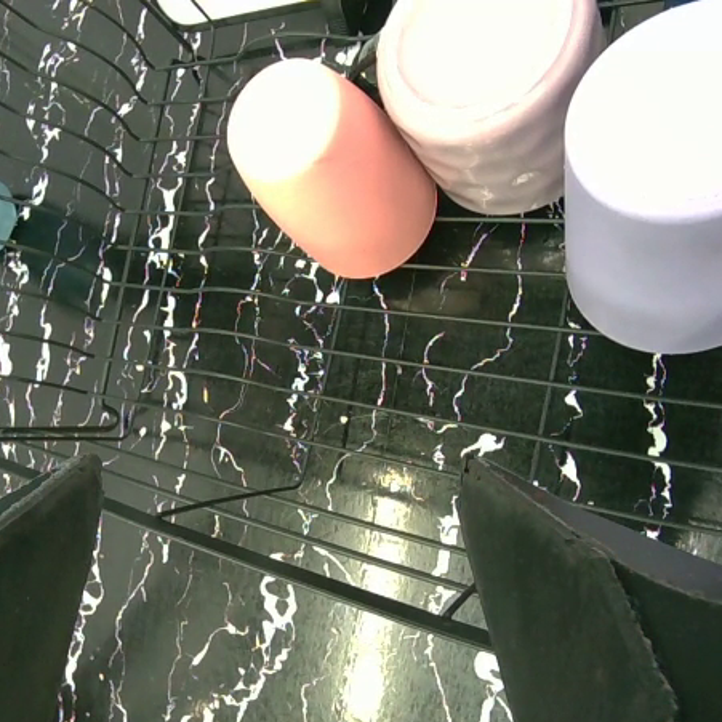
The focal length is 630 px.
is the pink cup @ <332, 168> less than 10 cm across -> Yes
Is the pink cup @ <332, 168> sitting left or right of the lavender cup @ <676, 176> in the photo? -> Left
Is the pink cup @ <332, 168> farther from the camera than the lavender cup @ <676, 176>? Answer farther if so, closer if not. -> Farther
